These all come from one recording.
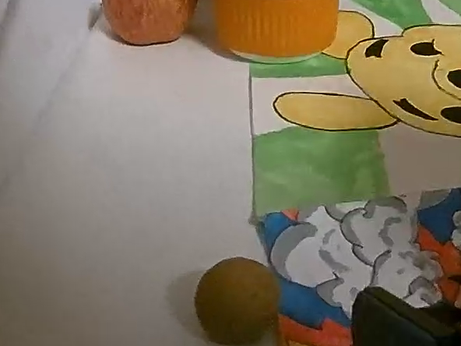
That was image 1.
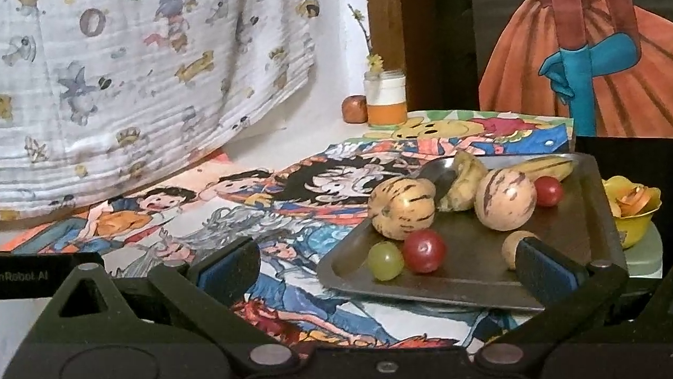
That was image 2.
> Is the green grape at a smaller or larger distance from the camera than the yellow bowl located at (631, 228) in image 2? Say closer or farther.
closer
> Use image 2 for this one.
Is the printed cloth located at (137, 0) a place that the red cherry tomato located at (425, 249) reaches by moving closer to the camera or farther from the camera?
farther
